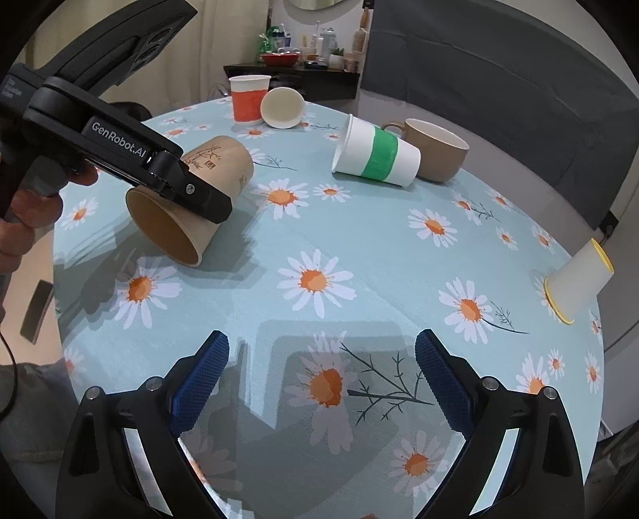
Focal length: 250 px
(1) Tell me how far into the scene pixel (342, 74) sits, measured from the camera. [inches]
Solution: 31.6 in.
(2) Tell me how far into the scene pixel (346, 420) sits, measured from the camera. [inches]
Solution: 4.6 in.
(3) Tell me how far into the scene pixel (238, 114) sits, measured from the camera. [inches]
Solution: 13.7 in.
